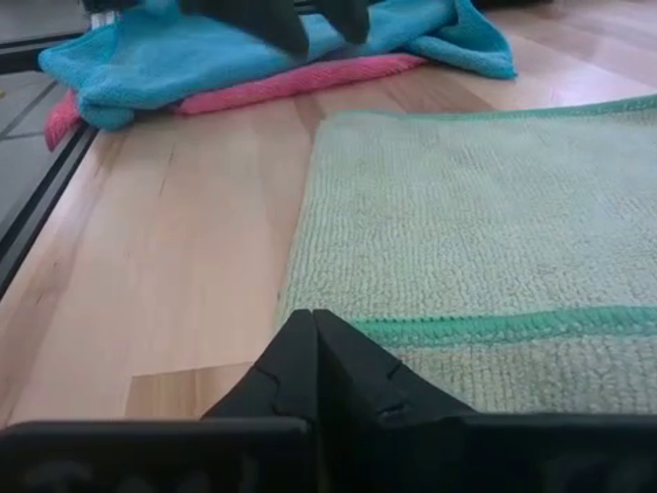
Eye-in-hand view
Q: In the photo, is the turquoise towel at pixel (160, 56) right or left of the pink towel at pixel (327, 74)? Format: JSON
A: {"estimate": "left"}
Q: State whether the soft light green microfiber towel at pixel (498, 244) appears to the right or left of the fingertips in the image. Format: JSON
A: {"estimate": "right"}
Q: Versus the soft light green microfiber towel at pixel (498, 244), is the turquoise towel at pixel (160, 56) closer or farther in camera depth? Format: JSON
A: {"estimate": "farther"}
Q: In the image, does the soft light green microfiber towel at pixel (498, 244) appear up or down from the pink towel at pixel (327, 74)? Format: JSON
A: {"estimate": "down"}
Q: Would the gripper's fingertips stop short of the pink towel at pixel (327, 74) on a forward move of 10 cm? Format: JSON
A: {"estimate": true}
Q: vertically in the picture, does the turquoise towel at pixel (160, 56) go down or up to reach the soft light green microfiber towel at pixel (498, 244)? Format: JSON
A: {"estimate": "down"}
